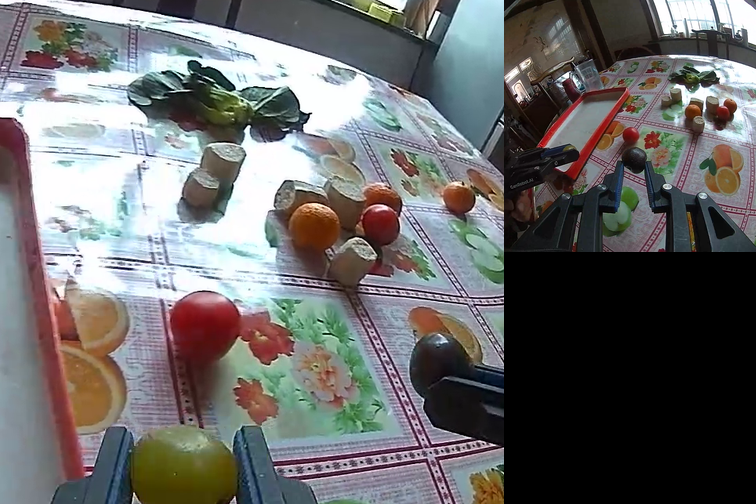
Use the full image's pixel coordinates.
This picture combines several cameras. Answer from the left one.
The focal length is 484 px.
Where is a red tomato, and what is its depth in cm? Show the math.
Position in the image: (204, 324)
Endpoints: (205, 291), (205, 361)
Size in the image = 361 - 291 = 70 px
True size ≈ 3.2 cm
Distance from the camera = focal length * true size / size in the image = 484 * 3.2 / 70 = 22.1 cm
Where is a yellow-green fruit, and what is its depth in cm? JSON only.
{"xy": [184, 477], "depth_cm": 10.6}
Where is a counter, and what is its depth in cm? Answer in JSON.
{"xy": [363, 382], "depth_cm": 24.2}
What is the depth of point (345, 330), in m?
0.268
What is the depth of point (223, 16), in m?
1.364
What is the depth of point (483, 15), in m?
1.229
